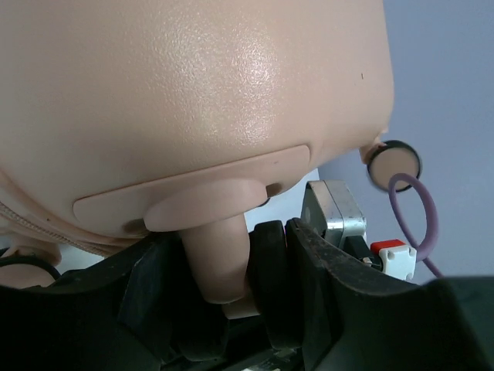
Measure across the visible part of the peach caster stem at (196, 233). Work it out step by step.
Real size ≈ 4.2 cm
Edges: (145, 223), (250, 244)
Size in the image = √((250 − 145)² + (244 − 223)²) = 107 px
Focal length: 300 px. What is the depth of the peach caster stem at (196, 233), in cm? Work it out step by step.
Depth = focal length × real size / size in the image = 300 × 4.2 / 107 = 11.8 cm
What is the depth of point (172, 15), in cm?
9.0
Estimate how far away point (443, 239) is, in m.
0.679
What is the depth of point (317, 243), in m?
0.107
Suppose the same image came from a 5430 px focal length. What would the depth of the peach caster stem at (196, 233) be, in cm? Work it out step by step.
Depth = focal length × real size / size in the image = 5430 × 4.2 / 107 = 213.1 cm
